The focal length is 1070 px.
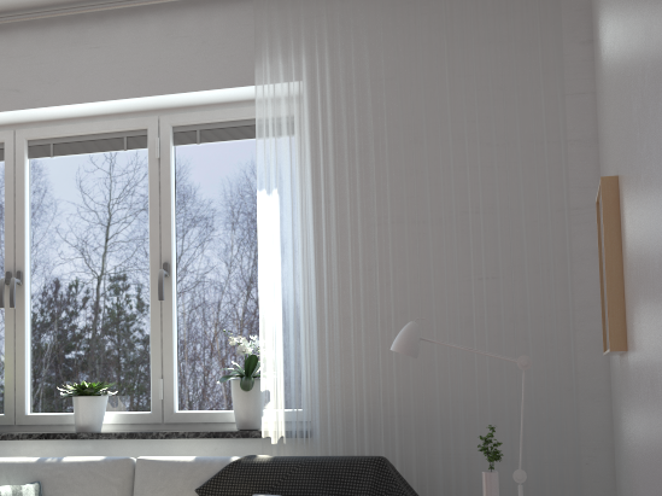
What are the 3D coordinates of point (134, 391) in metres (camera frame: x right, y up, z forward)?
(-0.92, -0.67, 4.95)

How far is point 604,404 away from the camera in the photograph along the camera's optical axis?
168 inches

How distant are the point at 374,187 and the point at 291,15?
846 millimetres

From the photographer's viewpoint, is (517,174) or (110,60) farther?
(110,60)

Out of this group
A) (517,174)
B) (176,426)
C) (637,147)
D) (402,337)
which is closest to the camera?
(637,147)

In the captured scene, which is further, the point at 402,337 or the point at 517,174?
the point at 517,174

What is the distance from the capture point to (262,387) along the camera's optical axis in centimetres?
450

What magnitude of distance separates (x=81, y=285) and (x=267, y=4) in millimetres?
1588

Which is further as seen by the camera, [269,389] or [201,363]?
[201,363]

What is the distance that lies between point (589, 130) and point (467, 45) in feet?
1.97

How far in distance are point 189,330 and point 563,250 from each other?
1.73 meters

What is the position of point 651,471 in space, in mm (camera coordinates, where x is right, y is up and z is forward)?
(745, -521, 2543)

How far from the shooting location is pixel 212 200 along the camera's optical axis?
4.99 metres

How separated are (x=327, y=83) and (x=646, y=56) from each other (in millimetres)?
2467

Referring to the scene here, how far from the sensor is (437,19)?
14.9ft

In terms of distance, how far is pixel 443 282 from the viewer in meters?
4.38

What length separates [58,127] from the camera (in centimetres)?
515

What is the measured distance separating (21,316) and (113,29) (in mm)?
1437

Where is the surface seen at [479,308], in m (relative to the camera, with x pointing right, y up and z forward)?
(0.59, -0.24, 4.34)

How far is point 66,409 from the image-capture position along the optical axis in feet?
16.4

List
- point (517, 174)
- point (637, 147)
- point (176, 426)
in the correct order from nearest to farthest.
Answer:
point (637, 147) → point (517, 174) → point (176, 426)

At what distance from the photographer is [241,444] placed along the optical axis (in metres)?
4.55

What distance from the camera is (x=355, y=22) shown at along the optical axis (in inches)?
181
